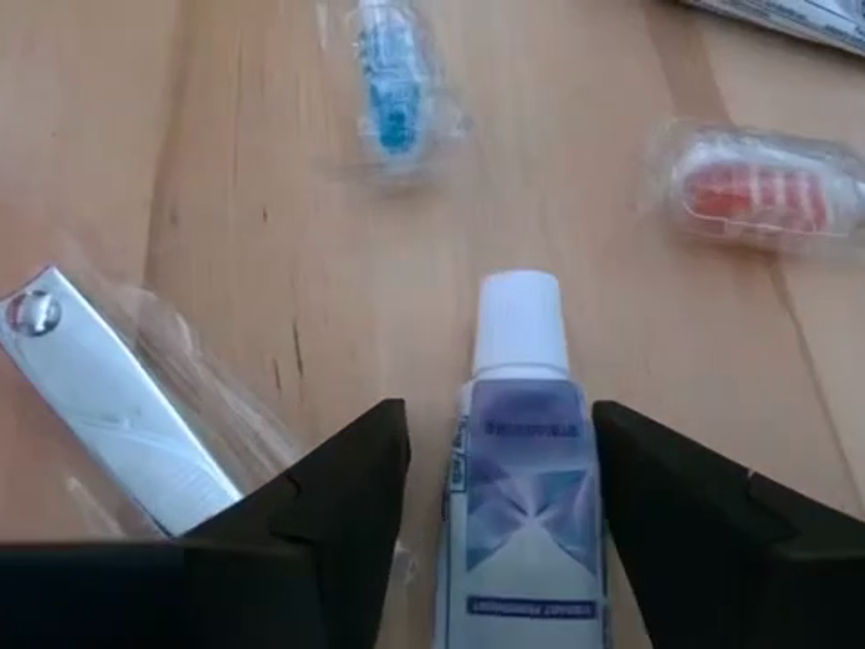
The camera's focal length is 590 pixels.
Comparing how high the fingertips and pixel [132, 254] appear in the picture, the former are lower.
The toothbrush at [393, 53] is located 9.1cm from the end effector's fingertips.
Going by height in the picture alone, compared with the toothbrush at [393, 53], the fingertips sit lower.
